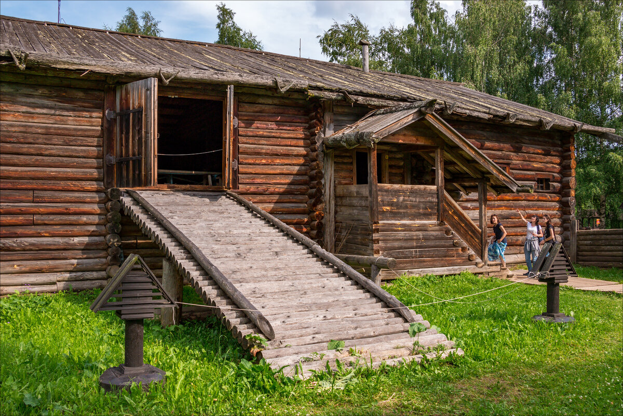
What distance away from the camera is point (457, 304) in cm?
903

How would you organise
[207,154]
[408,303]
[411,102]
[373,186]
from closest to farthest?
[408,303] < [373,186] < [411,102] < [207,154]

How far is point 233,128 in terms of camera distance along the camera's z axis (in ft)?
35.5

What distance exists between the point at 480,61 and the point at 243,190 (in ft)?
65.9

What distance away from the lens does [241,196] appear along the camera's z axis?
10.9 m

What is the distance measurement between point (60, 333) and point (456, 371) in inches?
197

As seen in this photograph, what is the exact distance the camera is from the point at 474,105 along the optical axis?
14.2 meters

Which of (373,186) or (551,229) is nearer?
(373,186)

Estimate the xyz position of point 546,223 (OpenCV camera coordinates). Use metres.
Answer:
(6.04, 0.39, 13.45)

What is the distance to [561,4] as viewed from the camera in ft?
89.3

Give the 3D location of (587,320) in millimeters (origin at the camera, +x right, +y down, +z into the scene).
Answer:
(4274, 1734, 8109)

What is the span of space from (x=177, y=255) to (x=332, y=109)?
578cm

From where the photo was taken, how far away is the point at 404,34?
29.6 m

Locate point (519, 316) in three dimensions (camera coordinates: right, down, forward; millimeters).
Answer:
(3253, 1685, 8188)

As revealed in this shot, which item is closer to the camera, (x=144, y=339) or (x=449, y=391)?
(x=449, y=391)

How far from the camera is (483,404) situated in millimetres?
4984

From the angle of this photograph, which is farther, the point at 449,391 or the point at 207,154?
the point at 207,154

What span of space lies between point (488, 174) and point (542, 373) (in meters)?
6.76

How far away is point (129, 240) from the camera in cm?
1002

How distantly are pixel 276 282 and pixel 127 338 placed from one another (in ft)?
7.74

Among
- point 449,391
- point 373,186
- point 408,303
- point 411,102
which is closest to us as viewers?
point 449,391

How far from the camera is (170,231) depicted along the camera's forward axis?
7.89 metres

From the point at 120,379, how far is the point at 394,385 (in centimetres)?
269
